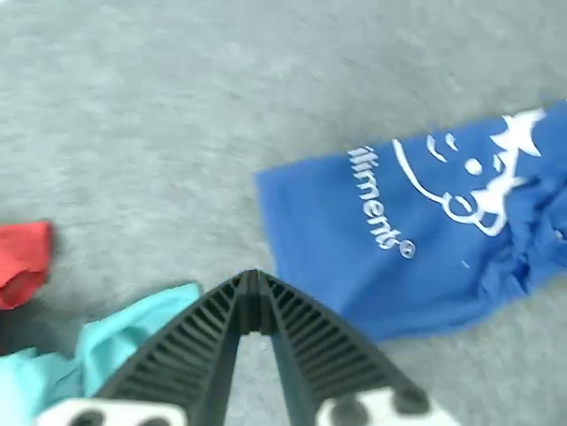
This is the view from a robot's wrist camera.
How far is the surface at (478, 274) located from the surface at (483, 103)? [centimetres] 14
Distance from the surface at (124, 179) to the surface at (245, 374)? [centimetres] 19
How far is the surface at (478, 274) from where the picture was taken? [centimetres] 30
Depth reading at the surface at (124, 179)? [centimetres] 34
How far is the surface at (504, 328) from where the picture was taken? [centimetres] 29
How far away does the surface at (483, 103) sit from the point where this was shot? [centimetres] 33
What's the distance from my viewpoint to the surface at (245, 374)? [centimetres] 30
